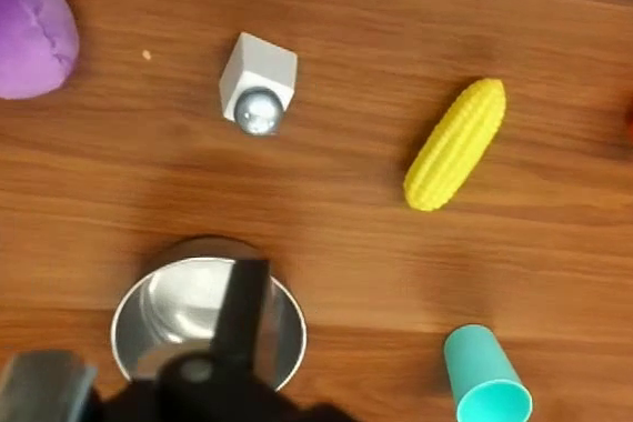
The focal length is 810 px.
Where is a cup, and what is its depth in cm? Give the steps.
Location: (491, 395)
Edges: (455, 399), (511, 365)
Size in the image = √((511 − 455)² + (399 − 365)²) = 66 px
Real size ≈ 4.4 cm
Depth = focal length × real size ÷ size in the image = 810 × 4.4 ÷ 66 = 54.0 cm
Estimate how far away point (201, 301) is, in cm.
55.0
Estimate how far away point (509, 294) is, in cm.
58.2
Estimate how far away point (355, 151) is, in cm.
51.2
